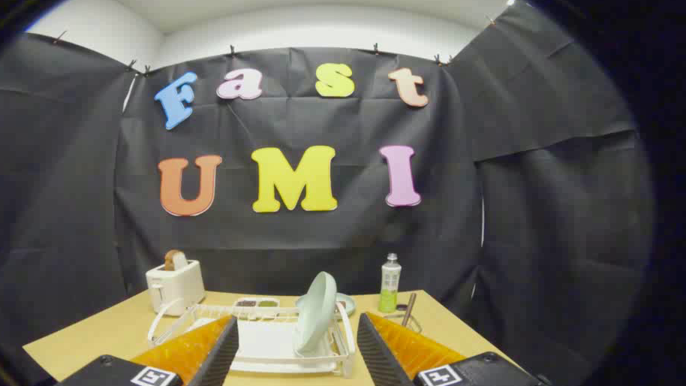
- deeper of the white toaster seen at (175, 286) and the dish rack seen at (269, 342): The white toaster.
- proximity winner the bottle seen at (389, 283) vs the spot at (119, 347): The spot at (119, 347).
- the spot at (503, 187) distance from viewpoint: 35.0 inches.
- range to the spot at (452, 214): 40.7 inches.
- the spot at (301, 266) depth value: 36.2 inches.
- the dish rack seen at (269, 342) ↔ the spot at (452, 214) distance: 37.0 inches.
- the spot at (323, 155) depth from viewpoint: 39.5 inches.
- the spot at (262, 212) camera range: 36.4 inches.
